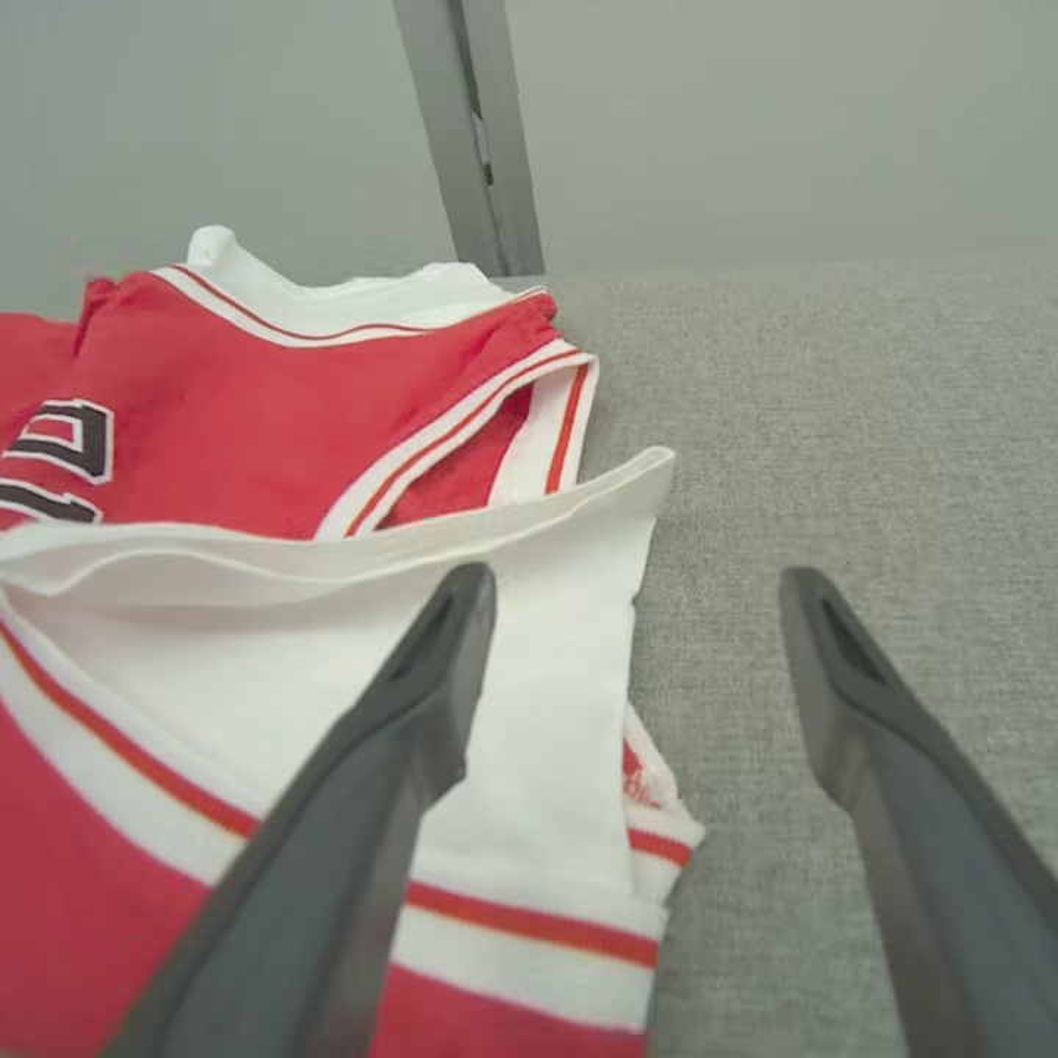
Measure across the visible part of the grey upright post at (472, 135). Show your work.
Physical size: about 7.8 cm
Edges: (428, 143), (522, 128)
Size in pixels = sqrt((522 - 428)^2 + (143 - 128)^2) = 95 px
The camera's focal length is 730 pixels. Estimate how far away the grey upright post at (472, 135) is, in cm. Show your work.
Depth = focal length * physical size / size in pixels = 730 * 7.8 / 95 = 59.9 cm
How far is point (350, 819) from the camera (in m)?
0.065
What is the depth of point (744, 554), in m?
0.177
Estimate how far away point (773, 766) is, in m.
0.137
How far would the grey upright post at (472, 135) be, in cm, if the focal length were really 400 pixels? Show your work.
Depth = focal length * physical size / size in pixels = 400 * 7.8 / 95 = 32.8 cm
